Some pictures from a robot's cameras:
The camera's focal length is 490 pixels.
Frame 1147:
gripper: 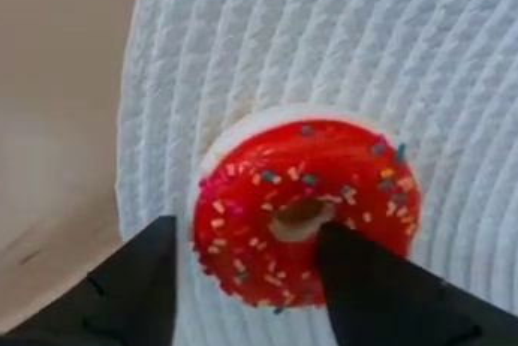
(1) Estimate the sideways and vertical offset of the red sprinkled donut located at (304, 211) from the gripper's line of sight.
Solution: 9 millimeters to the right, 11 millimeters up
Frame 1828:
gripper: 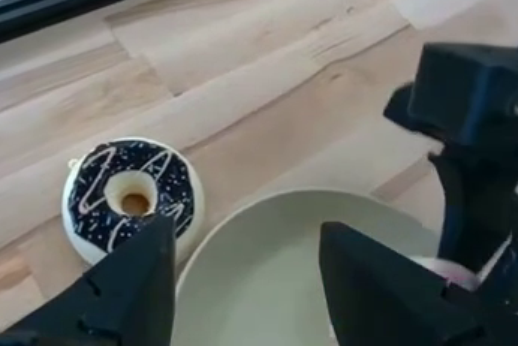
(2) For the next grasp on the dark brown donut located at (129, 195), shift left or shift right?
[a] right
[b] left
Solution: [b] left
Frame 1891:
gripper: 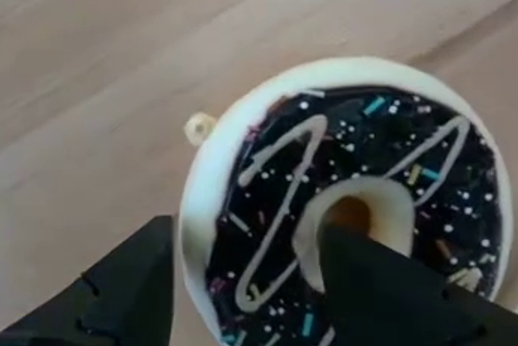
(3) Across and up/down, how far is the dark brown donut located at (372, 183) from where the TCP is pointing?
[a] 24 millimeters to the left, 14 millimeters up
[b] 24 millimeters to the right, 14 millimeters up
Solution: [b] 24 millimeters to the right, 14 millimeters up
